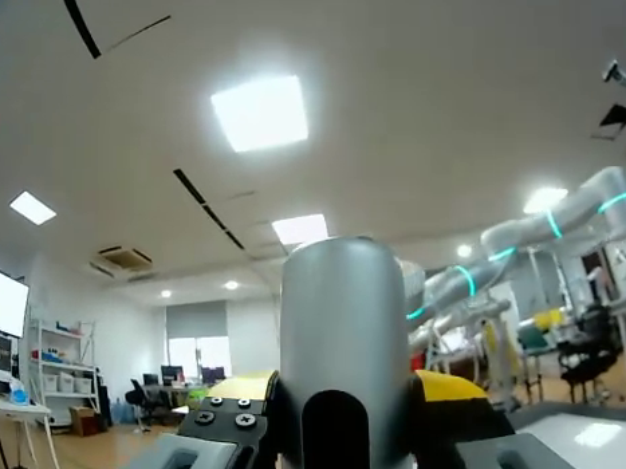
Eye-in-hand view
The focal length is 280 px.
depth of the spot at x=239, y=168: 2.4 metres
depth of the spot at x=262, y=117: 1.8 metres
depth of the spot at x=284, y=99: 1.7 metres
depth of the spot at x=166, y=105: 1.7 metres
depth of the spot at x=282, y=63: 1.6 metres
depth of the spot at x=394, y=205: 3.3 metres
distance between the spot at x=394, y=205 and the spot at x=166, y=105: 2.6 metres
